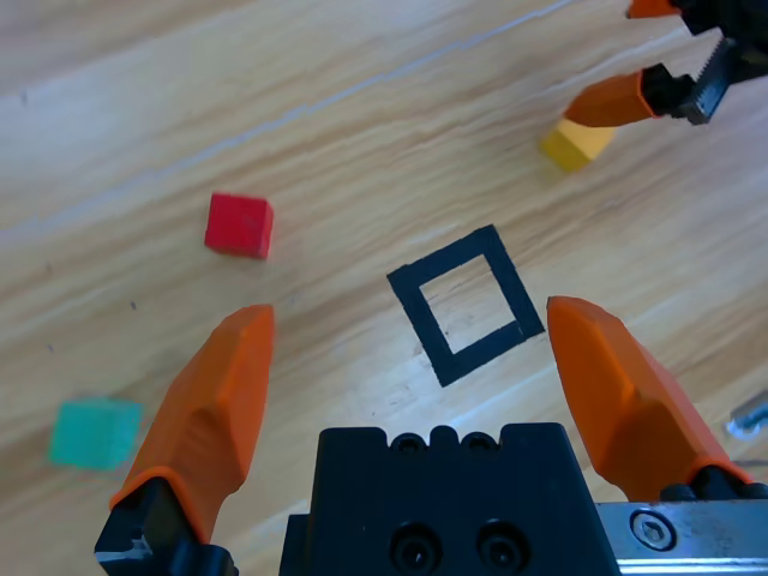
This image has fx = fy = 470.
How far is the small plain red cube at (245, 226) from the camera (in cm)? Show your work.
Real size ≈ 4.5 cm
Endpoints: (207, 220), (271, 230)
Size in pixels = sqrt((271 - 207)^2 + (230 - 220)^2) = 65 px
Depth = focal length * real size / size in pixels = 470 * 4.5 / 65 = 32.5 cm
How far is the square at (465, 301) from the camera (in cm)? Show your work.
Real size ≈ 10.1 cm
Endpoints: (440, 249), (493, 358)
Size in pixels = sqrt((493 - 440)^2 + (358 - 249)^2) = 121 px
Depth = focal length * real size / size in pixels = 470 * 10.1 / 121 = 39.2 cm
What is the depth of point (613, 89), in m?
0.29
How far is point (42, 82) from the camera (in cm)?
37.3
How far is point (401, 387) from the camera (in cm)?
38.4
